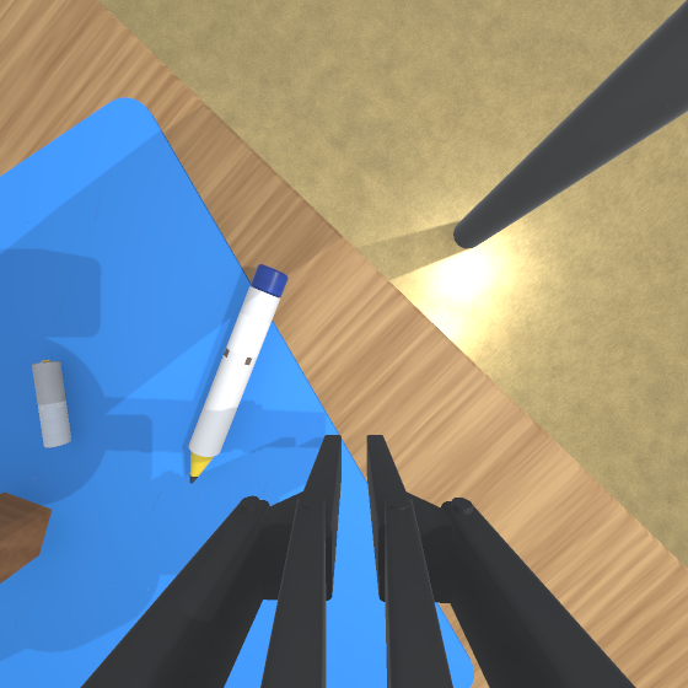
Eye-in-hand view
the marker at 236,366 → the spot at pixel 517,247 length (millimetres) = 984
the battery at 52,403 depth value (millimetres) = 150
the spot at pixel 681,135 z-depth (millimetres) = 838
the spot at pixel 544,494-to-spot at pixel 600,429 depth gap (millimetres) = 749
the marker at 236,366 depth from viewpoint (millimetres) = 138
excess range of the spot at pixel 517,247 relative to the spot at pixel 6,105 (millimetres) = 725
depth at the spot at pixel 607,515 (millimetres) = 155
